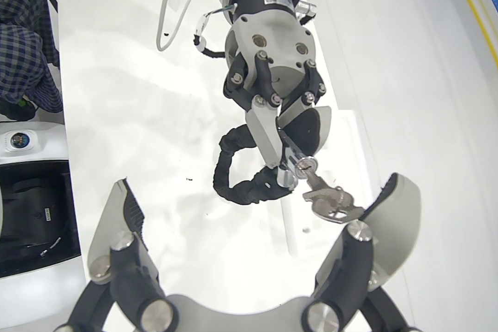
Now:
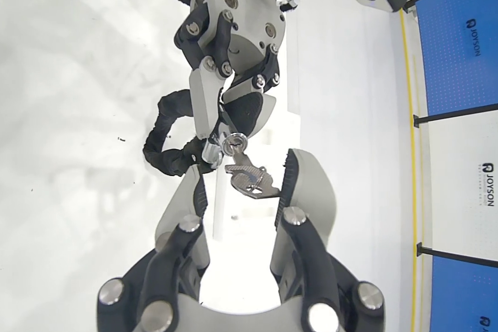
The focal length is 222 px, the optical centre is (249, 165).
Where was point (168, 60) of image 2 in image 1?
[216, 99]
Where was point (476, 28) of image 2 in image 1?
out of view
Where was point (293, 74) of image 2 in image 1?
[340, 66]
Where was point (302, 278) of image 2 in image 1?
on the gripper
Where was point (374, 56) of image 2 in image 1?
[429, 12]
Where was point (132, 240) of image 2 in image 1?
[217, 266]
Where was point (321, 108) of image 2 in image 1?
[381, 89]
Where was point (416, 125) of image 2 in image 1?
out of view
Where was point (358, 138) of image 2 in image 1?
[436, 108]
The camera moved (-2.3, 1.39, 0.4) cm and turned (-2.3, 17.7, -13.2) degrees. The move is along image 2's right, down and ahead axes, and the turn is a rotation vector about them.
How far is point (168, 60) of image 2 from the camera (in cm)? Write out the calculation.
In image 1: (216, 99)
Lens distortion: small
With the camera's turn undone = (216, 99) rotated by (2.3, -17.7, 13.2) degrees = (159, 68)
Disparity in x = 159 - 168 = -9 px, too small to triangulate
Depth ~ 42.8 cm
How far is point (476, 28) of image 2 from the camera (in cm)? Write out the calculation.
In image 1: out of view, so can't triangulate
Depth ~ 188.4 cm
